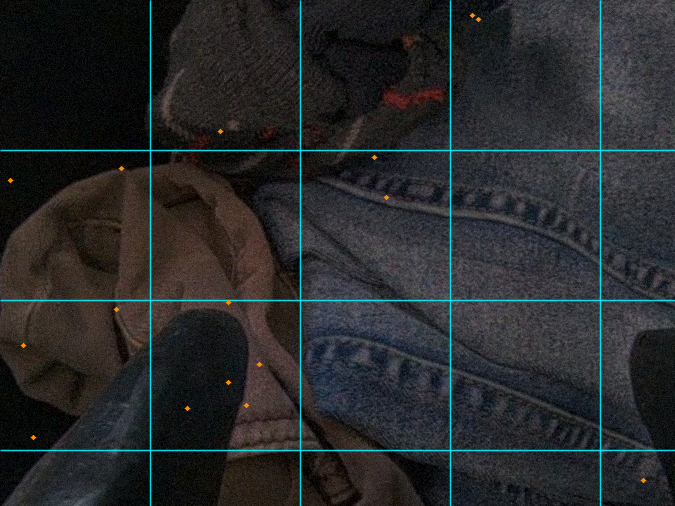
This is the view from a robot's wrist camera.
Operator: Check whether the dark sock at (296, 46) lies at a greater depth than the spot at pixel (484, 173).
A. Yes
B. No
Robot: B. No
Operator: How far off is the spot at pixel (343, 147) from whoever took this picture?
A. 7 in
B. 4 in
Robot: A. 7 in
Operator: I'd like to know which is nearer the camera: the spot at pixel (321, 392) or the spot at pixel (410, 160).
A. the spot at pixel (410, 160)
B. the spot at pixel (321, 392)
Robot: B. the spot at pixel (321, 392)
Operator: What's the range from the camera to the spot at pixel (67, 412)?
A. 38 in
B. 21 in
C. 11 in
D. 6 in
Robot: D. 6 in
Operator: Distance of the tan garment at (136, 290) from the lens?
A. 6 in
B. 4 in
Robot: A. 6 in
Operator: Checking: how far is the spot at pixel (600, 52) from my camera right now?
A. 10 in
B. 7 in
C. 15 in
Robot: B. 7 in
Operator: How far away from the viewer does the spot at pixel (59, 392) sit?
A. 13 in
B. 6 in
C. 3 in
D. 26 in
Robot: B. 6 in
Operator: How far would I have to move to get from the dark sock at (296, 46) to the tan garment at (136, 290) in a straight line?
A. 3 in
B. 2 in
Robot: A. 3 in
